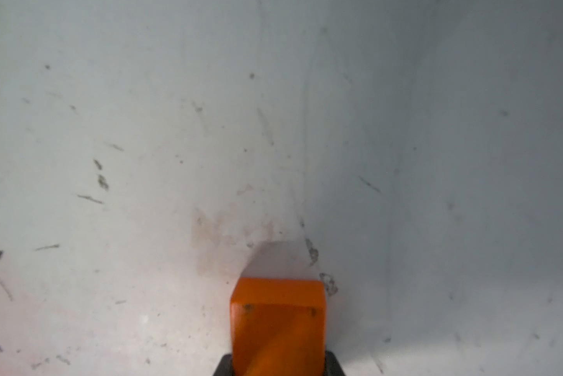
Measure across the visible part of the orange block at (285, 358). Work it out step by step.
Real size ≈ 2.7 cm
Endpoints: (233, 358), (324, 358)
Size in the image = 324 - 233 = 91 px
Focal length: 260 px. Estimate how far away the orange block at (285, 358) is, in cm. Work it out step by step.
Depth = focal length × real size / size in the image = 260 × 2.7 / 91 = 7.7 cm
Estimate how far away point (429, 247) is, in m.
0.083
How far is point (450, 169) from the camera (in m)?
0.077
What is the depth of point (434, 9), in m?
0.067
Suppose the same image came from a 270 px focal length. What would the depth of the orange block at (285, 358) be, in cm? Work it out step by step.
Depth = focal length × real size / size in the image = 270 × 2.7 / 91 = 8.0 cm
